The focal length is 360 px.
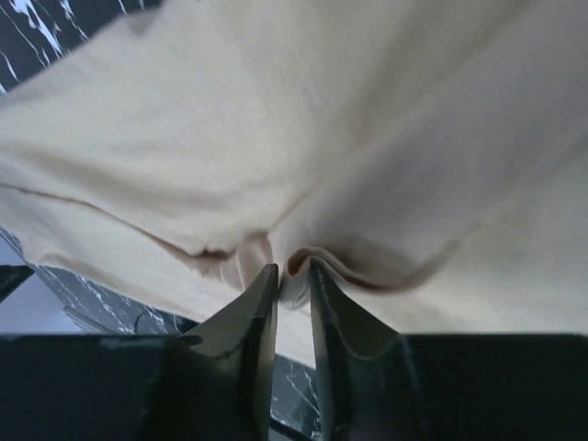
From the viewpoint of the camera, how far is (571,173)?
0.298 feet

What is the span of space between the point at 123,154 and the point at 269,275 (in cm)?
12.5

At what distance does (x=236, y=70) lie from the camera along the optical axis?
0.125 m

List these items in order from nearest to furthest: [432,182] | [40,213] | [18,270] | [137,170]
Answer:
1. [432,182]
2. [137,170]
3. [40,213]
4. [18,270]

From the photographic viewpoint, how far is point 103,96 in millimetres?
174

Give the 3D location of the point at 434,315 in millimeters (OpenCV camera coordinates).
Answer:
(56, 37, 147)

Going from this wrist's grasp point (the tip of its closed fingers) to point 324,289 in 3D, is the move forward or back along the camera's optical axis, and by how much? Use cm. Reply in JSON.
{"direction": "back", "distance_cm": 3.9}

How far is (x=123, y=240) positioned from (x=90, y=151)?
0.083 m

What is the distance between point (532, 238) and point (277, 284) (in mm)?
81

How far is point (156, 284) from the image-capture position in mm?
313

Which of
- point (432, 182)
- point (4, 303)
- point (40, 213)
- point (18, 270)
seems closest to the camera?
point (432, 182)

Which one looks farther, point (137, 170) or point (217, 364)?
point (137, 170)

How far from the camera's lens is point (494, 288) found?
12.4cm

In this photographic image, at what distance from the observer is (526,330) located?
12.7 centimetres

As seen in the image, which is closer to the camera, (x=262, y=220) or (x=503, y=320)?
(x=503, y=320)

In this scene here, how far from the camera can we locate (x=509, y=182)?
10.0 centimetres

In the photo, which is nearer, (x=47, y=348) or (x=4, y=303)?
(x=47, y=348)

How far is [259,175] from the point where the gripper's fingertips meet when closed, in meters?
0.042

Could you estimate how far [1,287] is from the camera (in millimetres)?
378

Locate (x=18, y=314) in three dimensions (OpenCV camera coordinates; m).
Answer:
(-0.526, 0.170, 0.671)

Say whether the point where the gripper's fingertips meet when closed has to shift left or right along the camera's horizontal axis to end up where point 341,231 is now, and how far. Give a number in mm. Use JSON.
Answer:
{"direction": "right", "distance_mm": 19}

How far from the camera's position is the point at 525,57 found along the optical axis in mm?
81

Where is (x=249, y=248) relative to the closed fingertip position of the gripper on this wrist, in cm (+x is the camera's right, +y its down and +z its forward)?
(-2.3, -0.7, 3.5)

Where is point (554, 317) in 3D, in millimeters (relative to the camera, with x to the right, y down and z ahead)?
(86, 31, 118)

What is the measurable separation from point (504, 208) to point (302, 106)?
7.1cm

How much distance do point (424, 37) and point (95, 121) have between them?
172 mm

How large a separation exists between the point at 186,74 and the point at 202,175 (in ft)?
0.158
